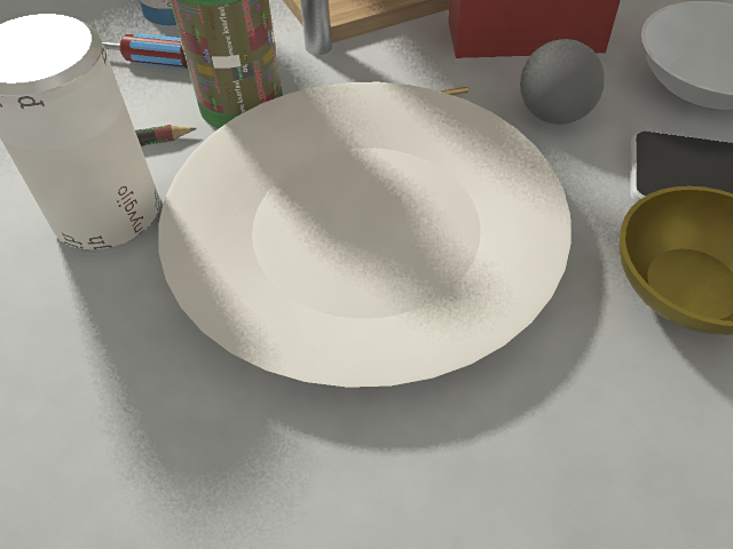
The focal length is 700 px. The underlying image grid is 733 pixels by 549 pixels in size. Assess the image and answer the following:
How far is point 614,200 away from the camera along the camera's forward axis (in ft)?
1.474

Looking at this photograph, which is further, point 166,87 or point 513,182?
point 166,87

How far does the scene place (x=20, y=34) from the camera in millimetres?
363

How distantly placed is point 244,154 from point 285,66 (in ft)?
0.378

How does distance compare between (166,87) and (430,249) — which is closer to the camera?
(430,249)

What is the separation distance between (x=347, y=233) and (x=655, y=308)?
0.598ft

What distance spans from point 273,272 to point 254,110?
0.131 m

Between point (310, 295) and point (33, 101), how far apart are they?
17.0 cm

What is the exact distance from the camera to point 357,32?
566 mm

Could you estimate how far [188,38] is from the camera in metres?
0.449

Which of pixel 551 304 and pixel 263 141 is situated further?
pixel 263 141

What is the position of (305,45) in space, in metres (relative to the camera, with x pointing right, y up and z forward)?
(-0.048, 0.180, 0.555)

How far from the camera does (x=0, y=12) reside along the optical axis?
0.598m

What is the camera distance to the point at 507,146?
459 millimetres

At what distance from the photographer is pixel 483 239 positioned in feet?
1.395

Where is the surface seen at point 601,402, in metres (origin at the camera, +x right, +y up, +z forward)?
(0.122, -0.066, 0.361)

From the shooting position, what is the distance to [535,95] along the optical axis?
467mm
